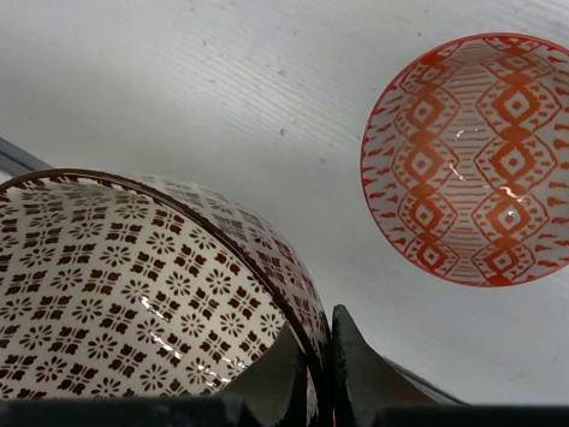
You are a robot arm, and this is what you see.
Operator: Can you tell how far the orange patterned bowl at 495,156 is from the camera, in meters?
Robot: 0.248 meters
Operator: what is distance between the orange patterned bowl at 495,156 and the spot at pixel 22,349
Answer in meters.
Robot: 0.230 meters
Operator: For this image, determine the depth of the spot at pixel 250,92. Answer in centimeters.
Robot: 30.7 centimeters
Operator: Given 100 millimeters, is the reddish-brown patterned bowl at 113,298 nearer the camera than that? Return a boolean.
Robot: false
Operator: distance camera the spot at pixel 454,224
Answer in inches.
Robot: 10.0 inches
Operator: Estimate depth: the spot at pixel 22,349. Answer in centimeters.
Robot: 15.5 centimeters
